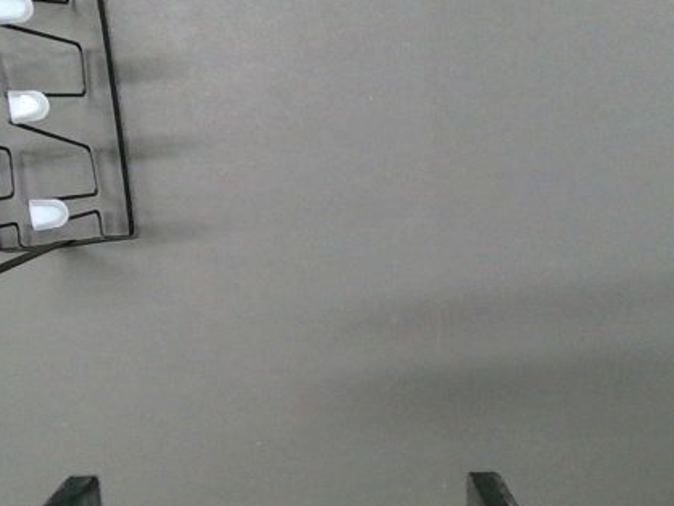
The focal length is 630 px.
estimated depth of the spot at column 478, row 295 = 589 millimeters.
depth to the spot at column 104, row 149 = 559 millimeters.
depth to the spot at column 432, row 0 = 544 millimeters.
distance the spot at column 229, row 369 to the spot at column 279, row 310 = 77 millimeters.
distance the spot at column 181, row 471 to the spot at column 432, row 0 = 500 millimeters.
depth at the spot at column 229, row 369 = 597 millimeters.
